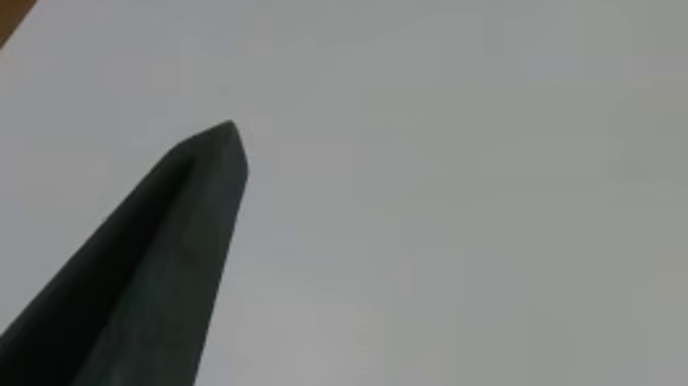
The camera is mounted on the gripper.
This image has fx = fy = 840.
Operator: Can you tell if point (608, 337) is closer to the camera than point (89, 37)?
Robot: yes
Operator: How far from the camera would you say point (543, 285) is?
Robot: 0.284 m
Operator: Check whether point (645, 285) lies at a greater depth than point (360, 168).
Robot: no
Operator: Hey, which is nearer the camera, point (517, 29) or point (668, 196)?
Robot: point (668, 196)
